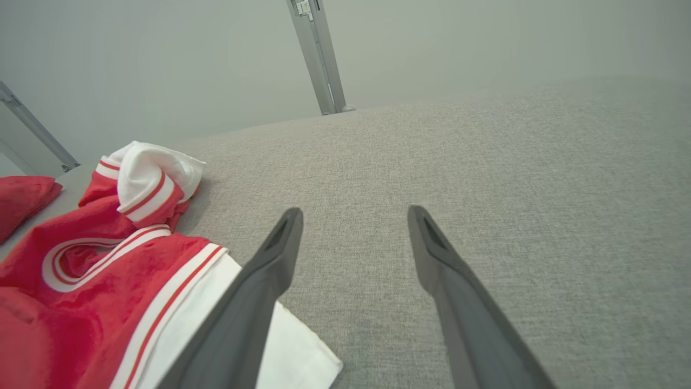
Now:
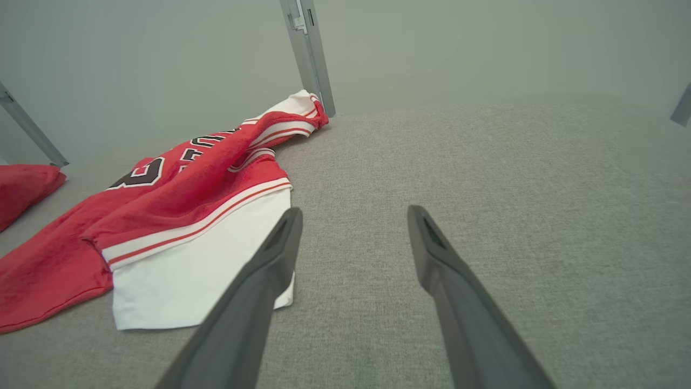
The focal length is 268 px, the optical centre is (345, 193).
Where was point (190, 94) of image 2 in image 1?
[193, 91]
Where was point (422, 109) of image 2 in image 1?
[445, 102]
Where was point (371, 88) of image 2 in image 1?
[384, 77]
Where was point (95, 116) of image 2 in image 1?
[100, 117]
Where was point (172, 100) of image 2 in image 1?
[175, 98]
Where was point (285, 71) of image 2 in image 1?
[291, 61]
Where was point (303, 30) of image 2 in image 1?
[308, 16]
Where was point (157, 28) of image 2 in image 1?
[155, 22]
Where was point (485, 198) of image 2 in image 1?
[535, 221]
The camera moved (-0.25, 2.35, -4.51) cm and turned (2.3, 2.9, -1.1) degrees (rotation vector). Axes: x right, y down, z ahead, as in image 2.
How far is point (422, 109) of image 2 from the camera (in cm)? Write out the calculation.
Match in image 1: (445, 102)
Lens distortion: small
Corrected for the turn = (445, 102) rotated by (-2.3, -2.9, 1.1) degrees = (430, 117)
Parallax in x = 430 - 422 = 8 px, too small to triangulate
Depth: about 40.3 cm
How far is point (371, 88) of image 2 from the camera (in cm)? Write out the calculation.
Match in image 1: (384, 77)
Lens distortion: small
Corrected for the turn = (384, 77) rotated by (-2.3, -2.9, 1.1) degrees = (372, 91)
Parallax in y = 91 - 88 = 3 px, too small to triangulate
Depth: about 71.6 cm
